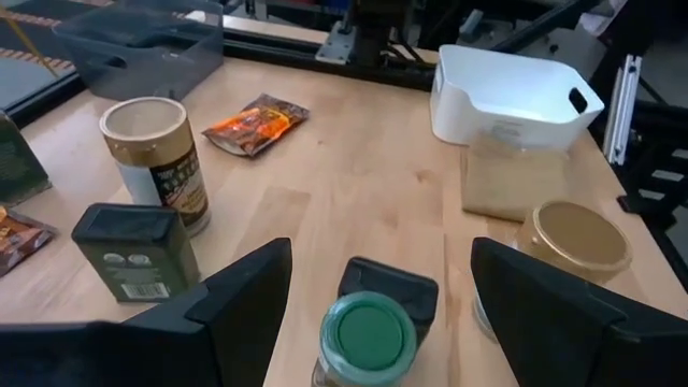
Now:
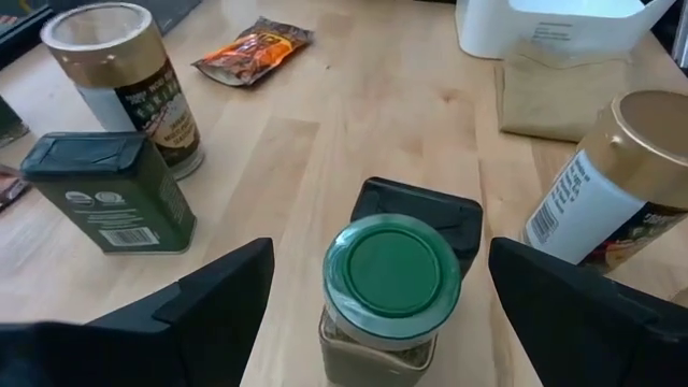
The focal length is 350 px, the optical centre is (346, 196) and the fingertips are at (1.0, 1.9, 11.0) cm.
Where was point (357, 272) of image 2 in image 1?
[344, 336]
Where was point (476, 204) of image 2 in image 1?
[434, 282]
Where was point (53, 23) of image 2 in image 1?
[107, 115]
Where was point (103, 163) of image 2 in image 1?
[140, 233]
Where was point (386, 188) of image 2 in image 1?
[367, 267]
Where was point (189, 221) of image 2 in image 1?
[195, 277]
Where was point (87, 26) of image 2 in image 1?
[134, 118]
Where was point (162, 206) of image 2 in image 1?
[180, 269]
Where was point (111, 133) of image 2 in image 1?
[145, 206]
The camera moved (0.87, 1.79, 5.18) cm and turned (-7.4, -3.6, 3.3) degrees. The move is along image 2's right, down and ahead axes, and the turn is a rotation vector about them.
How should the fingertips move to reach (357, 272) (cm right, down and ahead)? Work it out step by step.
Match in image 1: (344, 336)
Lens distortion: small
With the camera's turn undone = (344, 336) rotated by (7.4, 3.6, -3.3) degrees = (372, 285)
Parallax in x = 372 - 357 = 15 px
Pixels from centre = 372 - 346 = 26 px
Depth = (focal length * move right - pixels from centre * move ahead) / parallax = (350 * 0.87 - 26 * 5.18) / 15 = (304.5 - 134.68) / 15 = 169.82 / 15 = 11.3 cm
Right of the camera = (x - centre x) * depth / focal length = (357 - 346) * 11.3 / 350 = 0.4 cm
Down from the camera = (y - centre y) * depth / focal length = (272 - 196) * 11.3 / 350 = 2.5 cm
From the fingertips = (right, down, depth) - fingertips = (0.4, 2.5, 11.3) - (1.0, 1.9, 11.0) = (-0.6, 0.6, 0.3) cm
Between the fingers? yes
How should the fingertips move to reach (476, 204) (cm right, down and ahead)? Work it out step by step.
Match in image 1: (434, 282)
Lens distortion: small
With the camera's turn undone = (434, 282) rotated by (7.4, 3.6, -3.3) degrees = (459, 231)
Parallax in y = 231 - 204 = 27 px
Pixels from centre = 231 - 196 = 35 px
Depth = (focal length * move down - pixels from centre * move ahead) / parallax = (350 * 1.79 - 35 * 5.18) / 27 = (626.5 - 181.3) / 27 = 445.2 / 27 = 16.5 cm
Right of the camera = (x - centre x) * depth / focal length = (476 - 346) * 16.5 / 350 = 6.1 cm
Down from the camera = (y - centre y) * depth / focal length = (204 - 196) * 16.5 / 350 = 0.4 cm
From the fingertips = (right, down, depth) - fingertips = (6.1, 0.4, 16.5) - (1.0, 1.9, 11.0) = (5.1, -1.5, 5.5) cm
Between the fingers? no
